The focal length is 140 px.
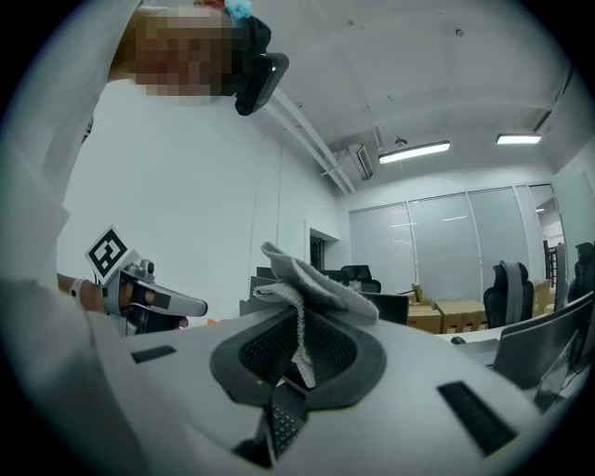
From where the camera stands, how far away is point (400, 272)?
2183 millimetres

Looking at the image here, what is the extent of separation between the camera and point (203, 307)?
173mm

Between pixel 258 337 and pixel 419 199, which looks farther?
pixel 419 199

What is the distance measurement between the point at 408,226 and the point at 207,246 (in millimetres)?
2977

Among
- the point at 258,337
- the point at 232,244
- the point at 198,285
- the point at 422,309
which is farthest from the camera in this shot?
the point at 422,309

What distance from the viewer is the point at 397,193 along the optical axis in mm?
2400

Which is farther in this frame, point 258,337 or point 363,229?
point 363,229

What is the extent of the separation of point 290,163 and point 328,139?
47.16 inches

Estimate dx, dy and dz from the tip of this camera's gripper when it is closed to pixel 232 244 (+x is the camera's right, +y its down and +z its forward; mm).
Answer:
(-548, 1, 993)

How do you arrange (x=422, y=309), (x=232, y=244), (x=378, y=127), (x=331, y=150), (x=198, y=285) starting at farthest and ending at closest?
(x=331, y=150) > (x=378, y=127) > (x=422, y=309) > (x=232, y=244) > (x=198, y=285)

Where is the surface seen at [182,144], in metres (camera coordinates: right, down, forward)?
(-0.907, -0.719, 0.783)

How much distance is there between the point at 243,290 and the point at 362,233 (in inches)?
95.81

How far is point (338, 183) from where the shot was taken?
264.3cm

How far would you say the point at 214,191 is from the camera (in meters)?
1.005

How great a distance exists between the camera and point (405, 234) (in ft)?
7.315

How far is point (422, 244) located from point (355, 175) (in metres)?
1.868

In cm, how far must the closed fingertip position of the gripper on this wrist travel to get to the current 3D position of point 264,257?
129.4

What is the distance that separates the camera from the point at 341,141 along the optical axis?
96.28 inches

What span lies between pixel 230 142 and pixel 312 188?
1.474 metres

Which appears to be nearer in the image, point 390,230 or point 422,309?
point 422,309

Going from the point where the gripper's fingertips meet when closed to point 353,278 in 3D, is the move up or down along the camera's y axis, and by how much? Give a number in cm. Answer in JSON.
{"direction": "down", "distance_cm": 39.6}

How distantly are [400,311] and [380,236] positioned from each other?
8.815 ft

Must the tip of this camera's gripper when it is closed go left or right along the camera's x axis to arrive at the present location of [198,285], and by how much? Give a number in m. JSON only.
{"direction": "left", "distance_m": 0.704}

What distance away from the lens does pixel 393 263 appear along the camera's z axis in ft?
7.490

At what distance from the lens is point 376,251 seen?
2.504m

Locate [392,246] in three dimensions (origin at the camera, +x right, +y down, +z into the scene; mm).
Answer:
(1714, 172, 2340)

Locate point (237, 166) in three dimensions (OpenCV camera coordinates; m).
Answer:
(-0.595, -0.672, 1.196)
